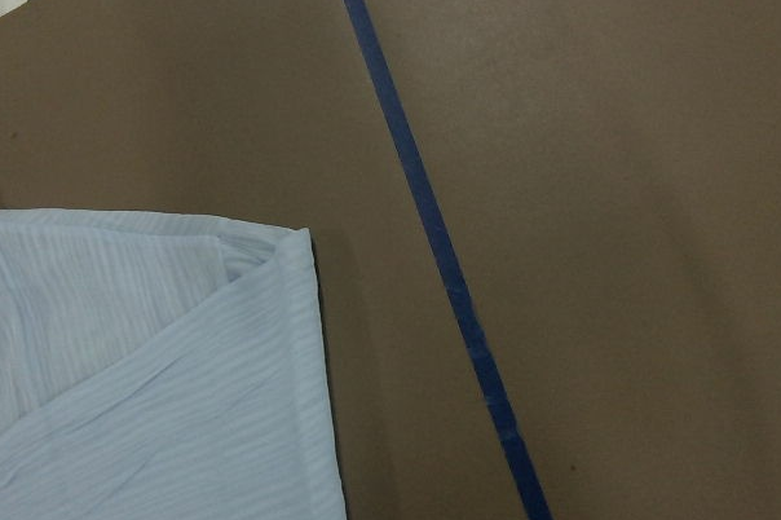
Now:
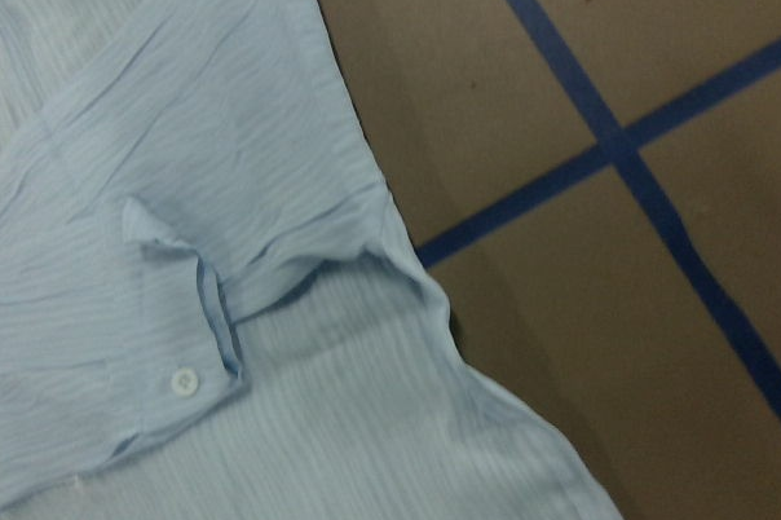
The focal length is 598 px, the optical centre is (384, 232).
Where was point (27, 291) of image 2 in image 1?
out of view
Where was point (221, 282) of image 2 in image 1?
out of view
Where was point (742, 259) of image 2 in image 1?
out of view
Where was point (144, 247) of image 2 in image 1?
out of view
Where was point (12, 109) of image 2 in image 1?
[18, 391]
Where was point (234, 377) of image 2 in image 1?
out of view
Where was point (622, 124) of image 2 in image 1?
out of view
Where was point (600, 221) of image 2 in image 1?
out of view
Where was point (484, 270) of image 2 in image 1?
out of view
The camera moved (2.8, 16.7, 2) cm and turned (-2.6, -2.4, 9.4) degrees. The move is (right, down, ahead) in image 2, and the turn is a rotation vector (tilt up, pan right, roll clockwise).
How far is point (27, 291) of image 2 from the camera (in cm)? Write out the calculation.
Match in image 1: out of view, so can't triangulate
Depth: about 30.0 cm
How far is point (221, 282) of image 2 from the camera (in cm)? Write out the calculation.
Match in image 1: out of view, so can't triangulate
Depth: about 26.7 cm
